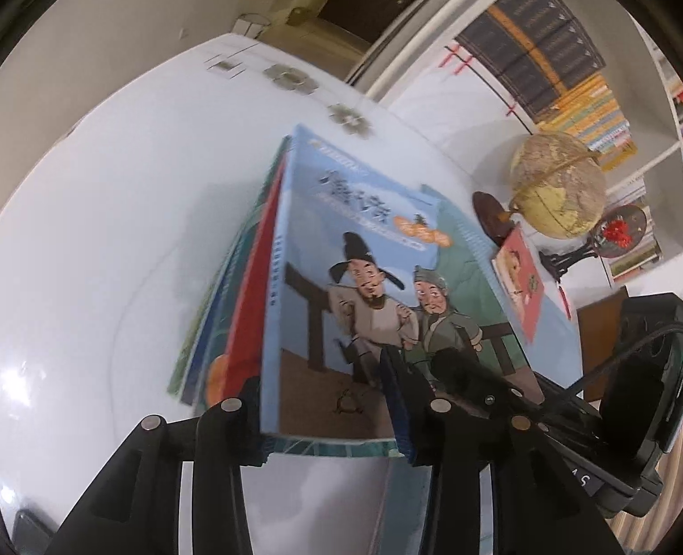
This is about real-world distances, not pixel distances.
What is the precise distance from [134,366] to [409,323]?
170 mm

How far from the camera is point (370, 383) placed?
4.53 inches

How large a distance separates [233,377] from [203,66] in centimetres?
38.4

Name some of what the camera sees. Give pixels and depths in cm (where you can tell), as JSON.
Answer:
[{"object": "white table", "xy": [112, 234], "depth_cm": 14.6}, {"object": "round ornament", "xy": [618, 229]}, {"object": "yellow globe", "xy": [560, 189], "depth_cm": 29.1}, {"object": "blue picture book", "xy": [372, 292], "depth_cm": 14.9}, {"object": "small red book", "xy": [520, 288], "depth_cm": 40.9}]

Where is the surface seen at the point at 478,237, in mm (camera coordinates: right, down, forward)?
(213, -62, 390)

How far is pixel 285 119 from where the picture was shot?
284 mm

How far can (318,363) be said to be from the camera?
10.6cm

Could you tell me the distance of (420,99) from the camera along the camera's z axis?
1.308 feet

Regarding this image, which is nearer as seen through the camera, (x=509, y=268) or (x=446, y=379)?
(x=446, y=379)

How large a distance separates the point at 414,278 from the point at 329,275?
0.065 m

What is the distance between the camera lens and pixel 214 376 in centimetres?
12.0

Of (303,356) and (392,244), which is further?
(392,244)

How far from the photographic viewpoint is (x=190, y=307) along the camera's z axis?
162mm

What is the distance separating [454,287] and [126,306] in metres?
0.223

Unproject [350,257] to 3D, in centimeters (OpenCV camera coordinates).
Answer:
(0.5, -1.1, 15.5)

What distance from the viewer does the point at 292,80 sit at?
32.9 centimetres

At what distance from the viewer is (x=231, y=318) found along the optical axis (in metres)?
0.135
